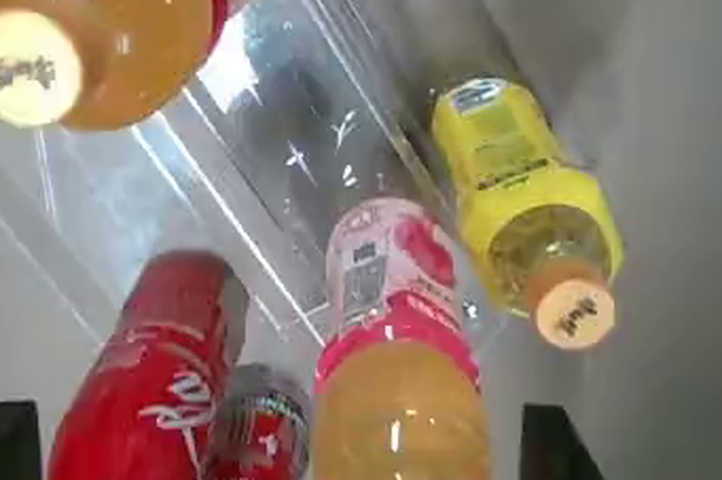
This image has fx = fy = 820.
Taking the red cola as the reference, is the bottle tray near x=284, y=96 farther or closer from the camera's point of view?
Farther.

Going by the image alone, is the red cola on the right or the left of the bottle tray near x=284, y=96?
Left.

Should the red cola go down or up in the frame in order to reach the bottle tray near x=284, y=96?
Up.

